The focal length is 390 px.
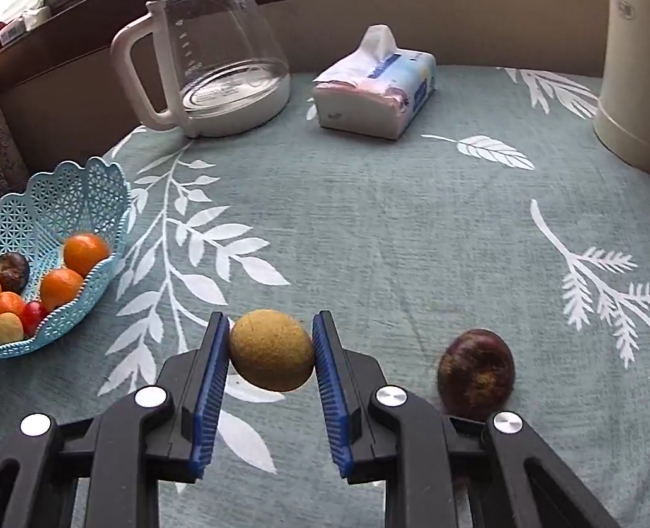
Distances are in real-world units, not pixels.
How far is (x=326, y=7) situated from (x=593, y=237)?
483 millimetres

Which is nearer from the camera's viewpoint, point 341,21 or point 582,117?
point 582,117

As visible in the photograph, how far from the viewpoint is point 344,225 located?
28.1 cm

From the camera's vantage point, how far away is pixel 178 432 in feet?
0.227

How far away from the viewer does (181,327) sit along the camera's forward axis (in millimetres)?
241

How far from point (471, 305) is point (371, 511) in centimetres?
12.8

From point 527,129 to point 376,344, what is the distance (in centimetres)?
27.3

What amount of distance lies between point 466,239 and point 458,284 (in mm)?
38

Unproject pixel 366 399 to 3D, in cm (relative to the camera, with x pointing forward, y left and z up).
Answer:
(8.4, -1.0, -3.0)

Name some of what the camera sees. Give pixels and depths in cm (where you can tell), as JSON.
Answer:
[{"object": "green leaf-print tablecloth", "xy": [401, 250], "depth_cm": 25.8}, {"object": "small round fruit", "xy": [271, 359], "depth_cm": 11.0}, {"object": "dark purple-brown fruit", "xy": [476, 372], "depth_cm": 17.0}, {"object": "tissue pack", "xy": [374, 86], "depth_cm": 33.3}, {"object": "glass kettle", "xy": [211, 55]}, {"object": "pale blue lattice basket", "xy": [85, 193], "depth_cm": 31.3}]

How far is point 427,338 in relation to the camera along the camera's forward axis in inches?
8.37

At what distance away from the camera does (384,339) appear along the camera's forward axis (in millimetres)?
217

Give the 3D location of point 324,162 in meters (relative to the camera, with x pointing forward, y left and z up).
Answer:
(0.333, 0.000, 0.088)

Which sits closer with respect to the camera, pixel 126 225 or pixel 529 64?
pixel 126 225

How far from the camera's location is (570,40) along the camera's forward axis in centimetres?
42.6

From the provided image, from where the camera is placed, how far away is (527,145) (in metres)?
0.312

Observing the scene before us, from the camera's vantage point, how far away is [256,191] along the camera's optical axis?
0.320 m
